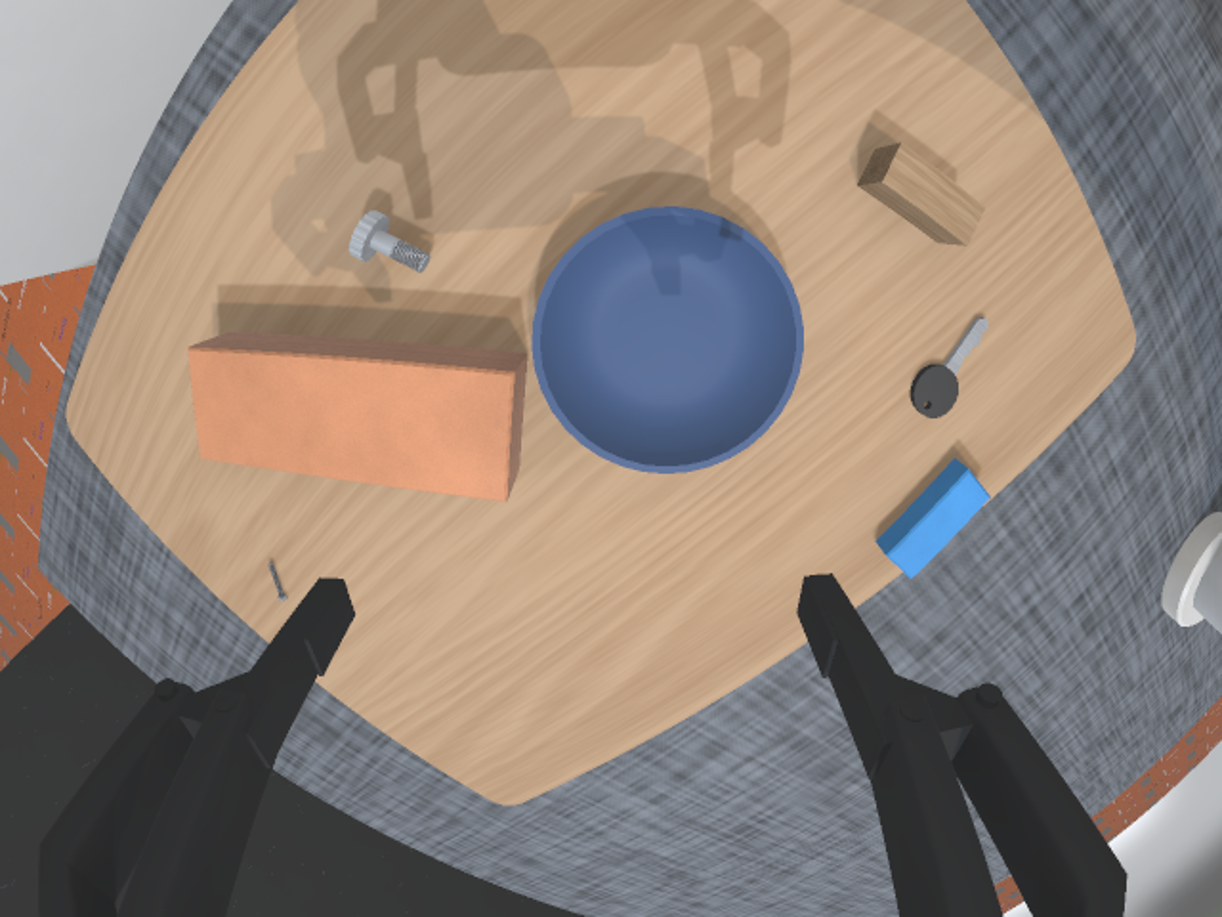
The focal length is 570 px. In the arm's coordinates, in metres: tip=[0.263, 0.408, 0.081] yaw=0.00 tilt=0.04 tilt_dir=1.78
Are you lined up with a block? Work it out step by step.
Block: pixel (363, 409)
Where the gripper would land: (589, 430)
Offset right in the image ≈ -0.080 m
Offset up in the image ≈ 0.016 m
Image right, in the arm's axes = (cos(yaw), sin(yaw)) = (cos(0.00), sin(0.00)) = (1.000, 0.000)
Image up, in the arm's axes = (-sin(yaw), cos(yaw)) = (0.000, 1.000)
Move = offset right × image right + offset up × image up = -0.080 × (1.000, 0.000) + 0.016 × (0.000, 1.000) = (-0.080, 0.016) m
New position = tip + move = (0.263, 0.408) + (-0.080, 0.016) = (0.183, 0.424) m
Length of the move = √((-0.080)² + 0.016²) = 0.082 m
Lined up (within 0.02 m)? 0.082 ≥ 0.02, so no
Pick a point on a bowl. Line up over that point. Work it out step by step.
Bowl: pixel (667, 341)
Where the gripper would land: (589, 430)
Offset right in the image ≈ 0.030 m
Offset up in the image ≈ 0.030 m
Image right, in the arm's axes = (cos(yaw), sin(yaw)) = (cos(0.00), sin(0.00)) = (1.000, 0.000)
Image up, in the arm's axes = (-sin(yaw), cos(yaw)) = (0.000, 1.000)
Move = offset right × image right + offset up × image up = 0.030 × (1.000, 0.000) + 0.030 × (0.000, 1.000) = (0.030, 0.030) m
New position = tip + move = (0.263, 0.408) + (0.030, 0.030) = (0.293, 0.438) m
Length of the move = √(0.030² + 0.030²) = 0.042 m
Already lined up (within 0.02 m)? 0.042 ≥ 0.02, so no
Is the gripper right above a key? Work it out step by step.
Key: pixel (944, 377)
Where the gripper would land: (589, 430)
Offset right in the image ≈ 0.150 m
Offset up in the image ≈ 0.017 m
Image right, in the arm's axes = (cos(yaw), sin(yaw)) = (cos(0.00), sin(0.00)) = (1.000, 0.000)
Image up, in the arm's axes = (-sin(yaw), cos(yaw)) = (0.000, 1.000)
Move = offset right × image right + offset up × image up = 0.150 × (1.000, 0.000) + 0.017 × (0.000, 1.000) = (0.150, 0.017) m
New position = tip + move = (0.263, 0.408) + (0.150, 0.017) = (0.413, 0.425) m
Length of the move = √(0.150² + 0.017²) = 0.151 m
Lined up (within 0.02 m)? 0.151 ≥ 0.02, so no
